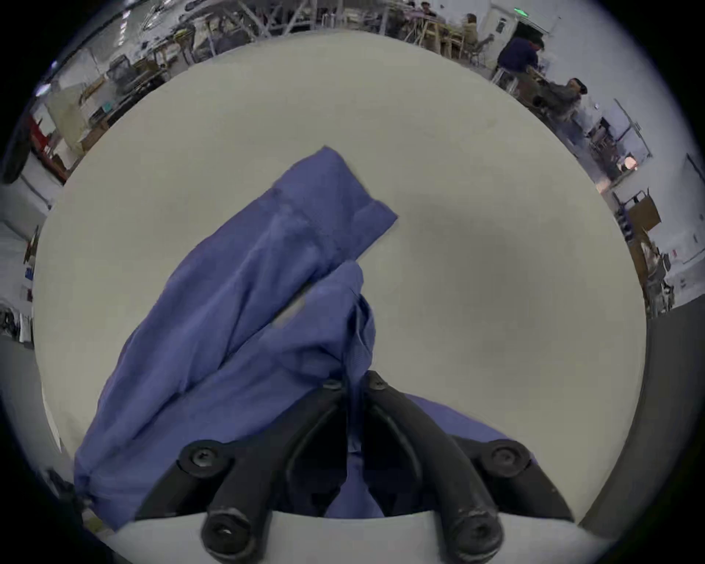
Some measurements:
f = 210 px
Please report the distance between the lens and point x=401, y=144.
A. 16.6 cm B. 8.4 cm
A.
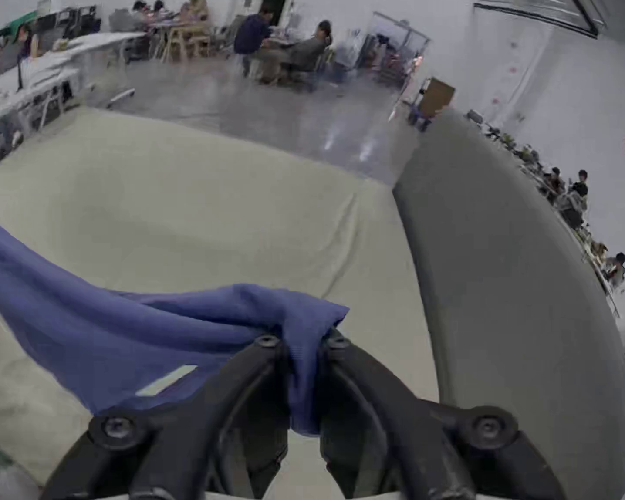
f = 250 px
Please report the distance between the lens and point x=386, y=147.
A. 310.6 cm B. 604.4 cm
A.
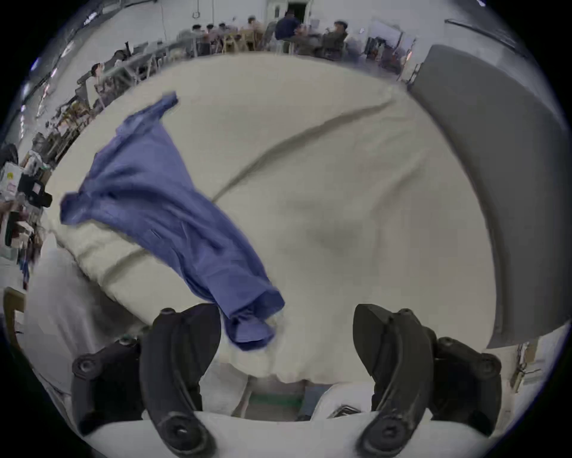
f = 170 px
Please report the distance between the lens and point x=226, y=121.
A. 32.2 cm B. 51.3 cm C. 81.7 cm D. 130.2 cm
A.
